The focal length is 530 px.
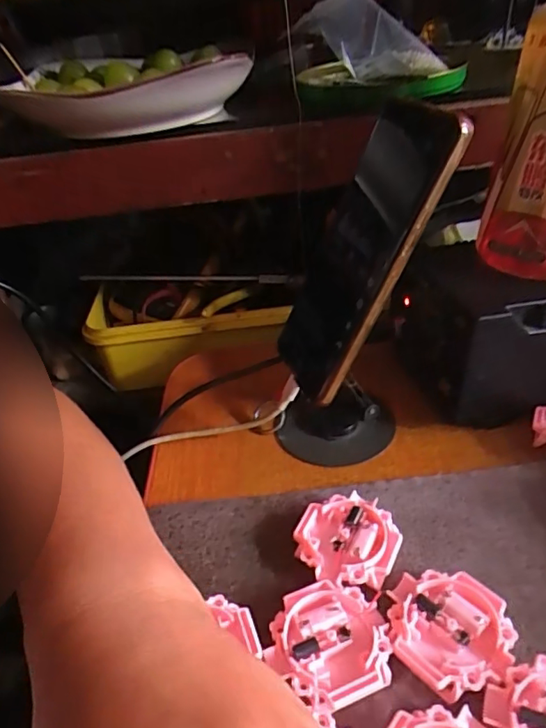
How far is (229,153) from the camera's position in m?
0.384

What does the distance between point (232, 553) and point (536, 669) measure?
5.91 inches

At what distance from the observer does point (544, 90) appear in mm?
296

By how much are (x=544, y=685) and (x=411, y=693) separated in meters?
0.054

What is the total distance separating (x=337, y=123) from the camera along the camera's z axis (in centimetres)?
38.9

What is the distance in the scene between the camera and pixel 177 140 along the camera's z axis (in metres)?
0.392

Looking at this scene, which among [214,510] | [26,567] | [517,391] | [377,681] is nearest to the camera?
[377,681]

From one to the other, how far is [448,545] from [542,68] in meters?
0.266

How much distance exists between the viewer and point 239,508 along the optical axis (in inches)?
12.51

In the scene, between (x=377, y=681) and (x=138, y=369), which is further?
(x=138, y=369)

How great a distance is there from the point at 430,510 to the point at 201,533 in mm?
131

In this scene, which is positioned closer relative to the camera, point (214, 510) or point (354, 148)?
point (214, 510)

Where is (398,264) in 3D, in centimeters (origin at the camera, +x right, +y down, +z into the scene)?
(6.4, -5.1, 27.1)

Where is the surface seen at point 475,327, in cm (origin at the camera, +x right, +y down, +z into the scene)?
(11.9, -2.2, 31.3)

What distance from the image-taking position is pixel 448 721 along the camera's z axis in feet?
0.677

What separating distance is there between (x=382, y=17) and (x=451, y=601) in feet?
1.457

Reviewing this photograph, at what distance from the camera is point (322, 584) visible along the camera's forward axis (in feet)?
0.847

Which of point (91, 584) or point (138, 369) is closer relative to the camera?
point (91, 584)

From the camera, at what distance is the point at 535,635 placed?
244 mm

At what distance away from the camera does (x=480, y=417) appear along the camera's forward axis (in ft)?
1.178

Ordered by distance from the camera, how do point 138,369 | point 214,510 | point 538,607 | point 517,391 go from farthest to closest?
1. point 138,369
2. point 517,391
3. point 214,510
4. point 538,607

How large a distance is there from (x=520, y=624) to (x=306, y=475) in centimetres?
14.2

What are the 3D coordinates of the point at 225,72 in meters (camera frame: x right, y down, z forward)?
(-0.032, -0.201, 0.365)
